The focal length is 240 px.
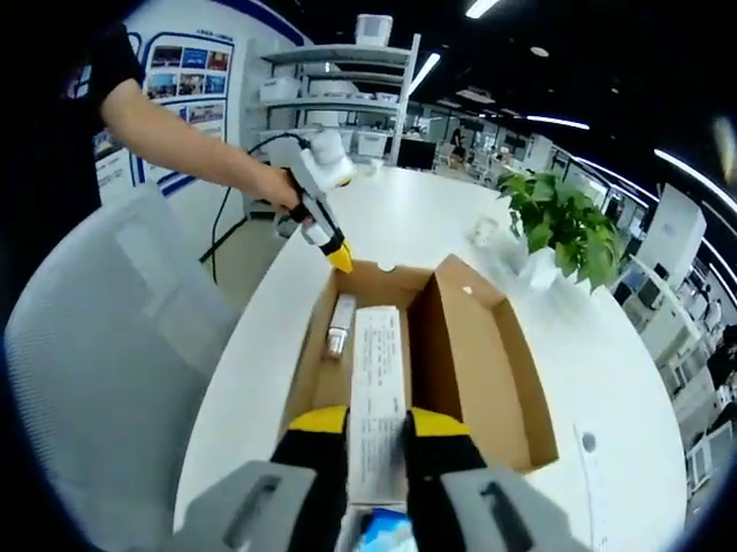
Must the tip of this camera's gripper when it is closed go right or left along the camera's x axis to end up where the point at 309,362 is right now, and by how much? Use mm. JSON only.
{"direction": "left", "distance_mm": 86}

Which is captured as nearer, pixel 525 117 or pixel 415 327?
pixel 415 327

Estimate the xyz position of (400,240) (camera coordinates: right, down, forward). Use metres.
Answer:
(0.055, -0.144, 0.620)

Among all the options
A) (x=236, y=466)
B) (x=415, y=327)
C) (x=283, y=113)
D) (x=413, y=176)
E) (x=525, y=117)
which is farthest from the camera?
(x=525, y=117)

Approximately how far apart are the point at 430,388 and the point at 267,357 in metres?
0.227

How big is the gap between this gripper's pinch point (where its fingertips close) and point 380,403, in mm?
16

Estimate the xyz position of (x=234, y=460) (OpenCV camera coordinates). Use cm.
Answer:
(-16.5, 18.8, 19.4)

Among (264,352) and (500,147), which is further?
(500,147)

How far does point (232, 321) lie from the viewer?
0.353 m

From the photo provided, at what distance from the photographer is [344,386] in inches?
11.70

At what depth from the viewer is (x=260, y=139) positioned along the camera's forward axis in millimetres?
1856

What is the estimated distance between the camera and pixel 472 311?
0.363 meters

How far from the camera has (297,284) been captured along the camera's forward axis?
1.446ft

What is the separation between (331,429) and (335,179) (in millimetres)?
289

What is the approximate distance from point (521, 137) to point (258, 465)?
696.5 centimetres

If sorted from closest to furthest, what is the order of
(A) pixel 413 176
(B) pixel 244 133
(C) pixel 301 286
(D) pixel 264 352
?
(D) pixel 264 352
(C) pixel 301 286
(A) pixel 413 176
(B) pixel 244 133

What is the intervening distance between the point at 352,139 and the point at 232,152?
2097 mm

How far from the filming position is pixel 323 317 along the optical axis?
30.2cm

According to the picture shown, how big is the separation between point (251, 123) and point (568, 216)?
2.580 meters

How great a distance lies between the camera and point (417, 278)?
38.3 centimetres

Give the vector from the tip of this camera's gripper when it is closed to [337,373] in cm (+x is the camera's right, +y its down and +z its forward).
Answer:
(-6.6, 4.7, 18.3)

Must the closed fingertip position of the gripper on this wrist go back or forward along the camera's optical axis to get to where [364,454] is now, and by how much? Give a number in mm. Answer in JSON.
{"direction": "back", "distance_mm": 34}

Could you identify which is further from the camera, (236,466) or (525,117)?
(525,117)

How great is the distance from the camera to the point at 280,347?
0.330 m

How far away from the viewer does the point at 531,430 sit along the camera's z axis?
0.243 m

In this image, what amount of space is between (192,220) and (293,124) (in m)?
1.971

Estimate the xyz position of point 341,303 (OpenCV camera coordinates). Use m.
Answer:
(-0.058, 0.010, 0.375)
